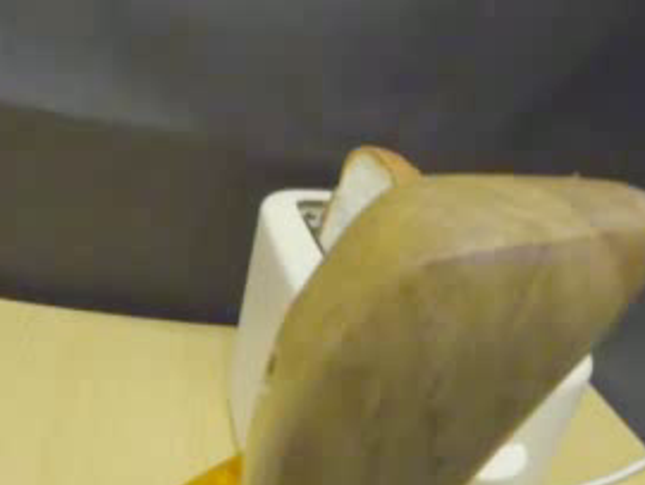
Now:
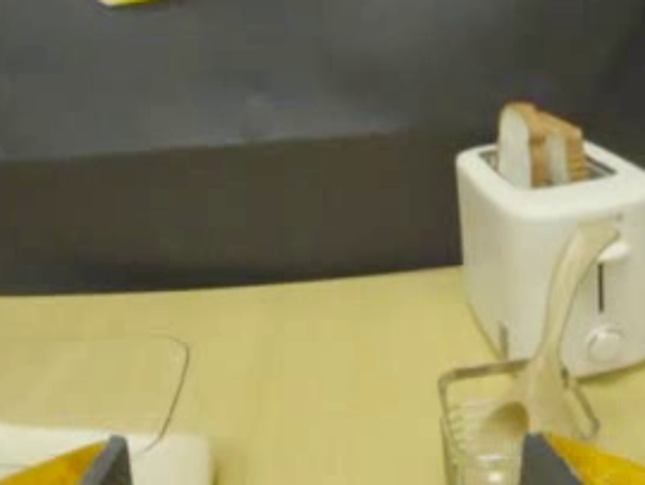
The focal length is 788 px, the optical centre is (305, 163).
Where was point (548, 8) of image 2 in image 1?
[465, 9]
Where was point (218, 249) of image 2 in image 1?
out of view
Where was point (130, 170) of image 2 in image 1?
out of view
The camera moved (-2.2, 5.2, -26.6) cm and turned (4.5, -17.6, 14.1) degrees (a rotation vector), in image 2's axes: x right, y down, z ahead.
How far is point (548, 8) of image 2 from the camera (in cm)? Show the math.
Match in image 1: (465, 9)
Lens distortion: too large to triangulate
Depth ≈ 68.9 cm
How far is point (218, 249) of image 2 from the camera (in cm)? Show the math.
Match in image 1: out of view, so can't triangulate
Depth ≈ 85.8 cm
